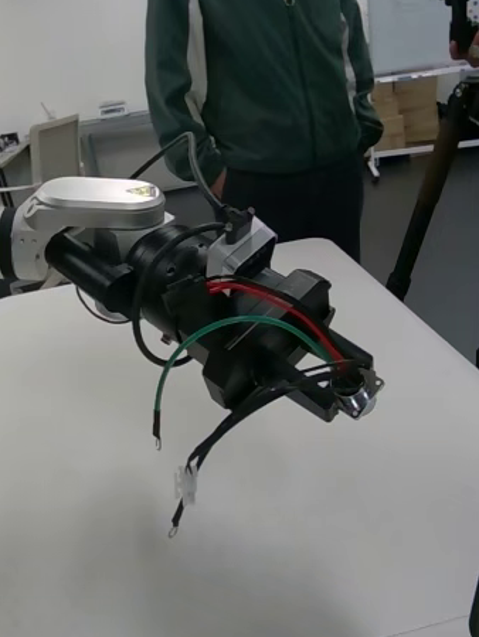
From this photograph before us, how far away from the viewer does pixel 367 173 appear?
4550 millimetres

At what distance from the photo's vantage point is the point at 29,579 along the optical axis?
1.575 feet

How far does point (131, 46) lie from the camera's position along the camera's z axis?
4.242 m

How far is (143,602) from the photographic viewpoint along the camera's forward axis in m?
0.444

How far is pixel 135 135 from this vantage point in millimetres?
4439

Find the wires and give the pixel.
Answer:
(234, 319)

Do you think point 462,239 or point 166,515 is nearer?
point 166,515

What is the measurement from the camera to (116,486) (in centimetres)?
57.1

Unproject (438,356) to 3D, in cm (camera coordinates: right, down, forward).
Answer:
(25.2, 4.7, 70.7)

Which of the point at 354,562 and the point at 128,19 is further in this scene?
the point at 128,19

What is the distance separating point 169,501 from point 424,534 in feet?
0.764

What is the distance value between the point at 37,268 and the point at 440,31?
461.5 centimetres

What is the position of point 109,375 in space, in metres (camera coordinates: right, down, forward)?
(-0.181, 0.080, 0.780)

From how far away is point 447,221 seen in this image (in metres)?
3.252

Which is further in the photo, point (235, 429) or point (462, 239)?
point (462, 239)

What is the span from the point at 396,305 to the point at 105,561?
560mm

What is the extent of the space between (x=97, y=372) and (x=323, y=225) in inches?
27.06

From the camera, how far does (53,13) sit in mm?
4094
